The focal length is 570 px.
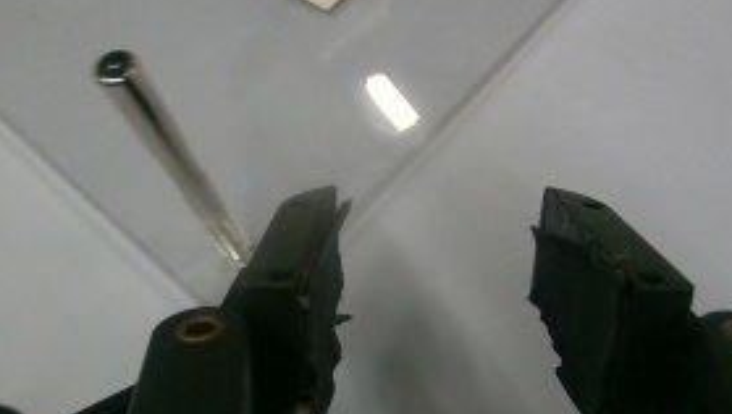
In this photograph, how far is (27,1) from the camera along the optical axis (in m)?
0.188

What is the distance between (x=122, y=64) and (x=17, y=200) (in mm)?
98

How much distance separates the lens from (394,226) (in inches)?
5.72

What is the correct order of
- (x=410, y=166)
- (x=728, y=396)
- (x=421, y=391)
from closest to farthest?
1. (x=728, y=396)
2. (x=421, y=391)
3. (x=410, y=166)

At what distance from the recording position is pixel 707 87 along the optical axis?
0.527 feet

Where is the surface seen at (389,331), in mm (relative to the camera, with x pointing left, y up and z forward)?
(-6, -29, 133)

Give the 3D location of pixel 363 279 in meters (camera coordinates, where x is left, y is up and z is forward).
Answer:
(0.001, -0.018, 0.139)

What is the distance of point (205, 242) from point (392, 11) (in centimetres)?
9.1

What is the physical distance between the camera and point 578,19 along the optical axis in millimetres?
174

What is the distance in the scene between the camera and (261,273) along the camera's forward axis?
0.075 m

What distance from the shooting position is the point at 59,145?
162mm

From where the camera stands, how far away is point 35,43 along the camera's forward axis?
0.589ft

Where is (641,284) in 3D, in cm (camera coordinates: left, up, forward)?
(-3.4, -1.0, 6.9)

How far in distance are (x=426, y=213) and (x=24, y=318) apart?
10.1cm

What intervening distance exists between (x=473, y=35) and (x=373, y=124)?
0.145 feet

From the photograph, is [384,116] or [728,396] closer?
[728,396]

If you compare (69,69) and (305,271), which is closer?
(305,271)

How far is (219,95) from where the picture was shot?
16.6 centimetres

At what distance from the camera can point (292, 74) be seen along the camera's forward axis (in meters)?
0.169

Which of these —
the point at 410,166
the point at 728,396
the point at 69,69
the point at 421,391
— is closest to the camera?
the point at 728,396
